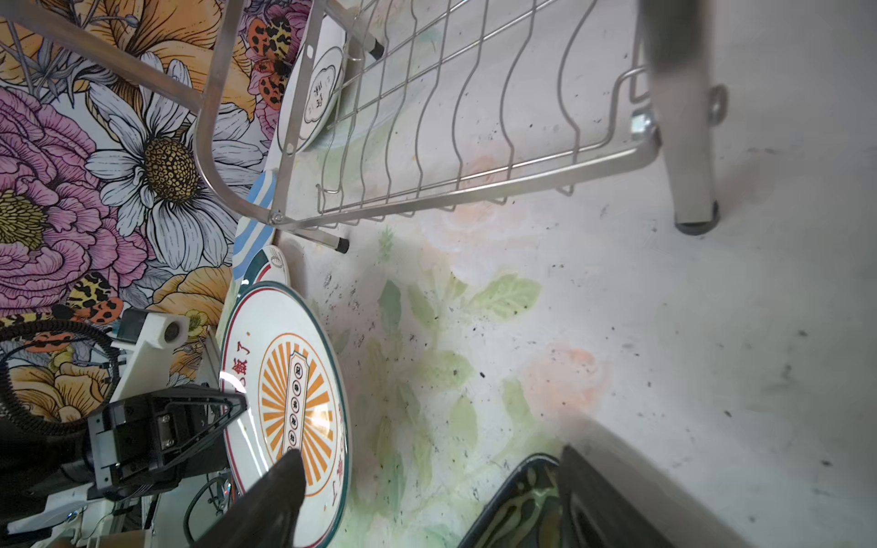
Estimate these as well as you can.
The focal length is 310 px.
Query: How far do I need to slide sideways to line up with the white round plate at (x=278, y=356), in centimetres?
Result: 12.9 to the left
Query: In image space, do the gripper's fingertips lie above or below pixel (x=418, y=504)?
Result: above
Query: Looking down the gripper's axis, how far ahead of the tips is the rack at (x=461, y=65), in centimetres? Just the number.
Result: 26.0
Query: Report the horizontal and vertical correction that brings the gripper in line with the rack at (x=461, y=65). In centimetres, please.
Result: 3.1 to the right, then 13.1 up
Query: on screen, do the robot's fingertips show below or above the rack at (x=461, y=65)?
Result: below
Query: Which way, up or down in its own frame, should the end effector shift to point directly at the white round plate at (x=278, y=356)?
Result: down
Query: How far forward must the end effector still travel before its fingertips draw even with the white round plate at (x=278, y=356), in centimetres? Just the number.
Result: 15.4
